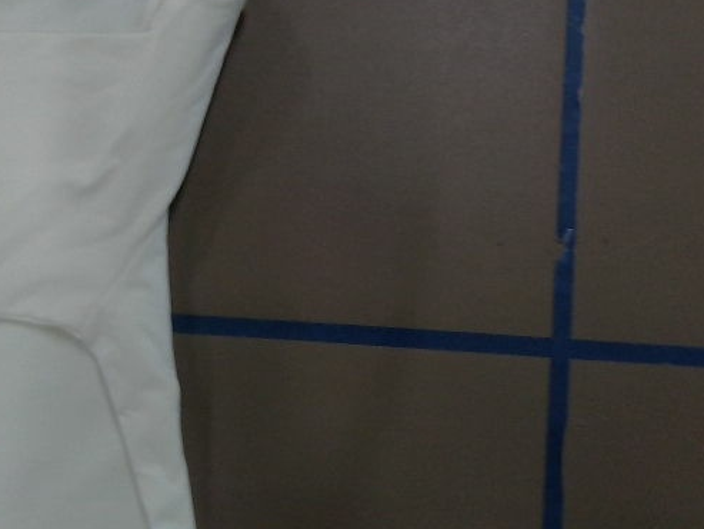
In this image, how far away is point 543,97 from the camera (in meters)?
0.356

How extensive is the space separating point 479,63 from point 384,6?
0.061 meters

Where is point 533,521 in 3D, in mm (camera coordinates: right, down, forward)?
(90, 128, 339)

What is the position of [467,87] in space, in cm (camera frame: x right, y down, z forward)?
(6.3, -9.5, 35.6)

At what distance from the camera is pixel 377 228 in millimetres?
348

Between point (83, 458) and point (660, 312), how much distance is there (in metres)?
0.304

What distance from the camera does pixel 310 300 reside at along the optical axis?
34.4cm

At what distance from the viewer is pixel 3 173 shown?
34.3 centimetres

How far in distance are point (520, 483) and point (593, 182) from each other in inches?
6.30

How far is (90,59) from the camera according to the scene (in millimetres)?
350

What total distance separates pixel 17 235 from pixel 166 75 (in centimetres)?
11.5

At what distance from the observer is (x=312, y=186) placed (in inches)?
13.72

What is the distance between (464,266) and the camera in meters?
0.348

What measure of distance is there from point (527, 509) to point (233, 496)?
147 millimetres

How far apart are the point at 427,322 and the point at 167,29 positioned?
8.31 inches

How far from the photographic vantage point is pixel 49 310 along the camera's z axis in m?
0.335

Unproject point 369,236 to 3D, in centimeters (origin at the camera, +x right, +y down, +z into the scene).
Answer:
(0.9, -1.5, 34.8)

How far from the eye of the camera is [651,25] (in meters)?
0.362
